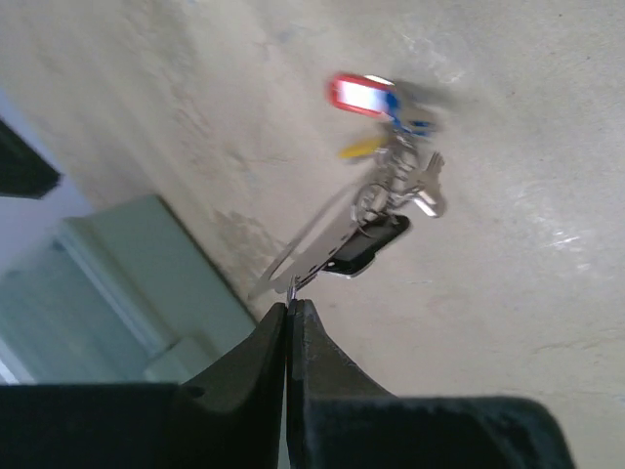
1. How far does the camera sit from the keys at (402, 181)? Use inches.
Roughly 11.3 inches from the viewpoint.
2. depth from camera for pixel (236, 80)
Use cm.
33.5 centimetres or so.
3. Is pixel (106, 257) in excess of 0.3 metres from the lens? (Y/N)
Y.
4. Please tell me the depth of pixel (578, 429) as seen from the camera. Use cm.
Somewhere near 30.1 centimetres.
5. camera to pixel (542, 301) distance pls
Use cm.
It's about 27.0 centimetres away.
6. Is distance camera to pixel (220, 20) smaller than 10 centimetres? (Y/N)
N.
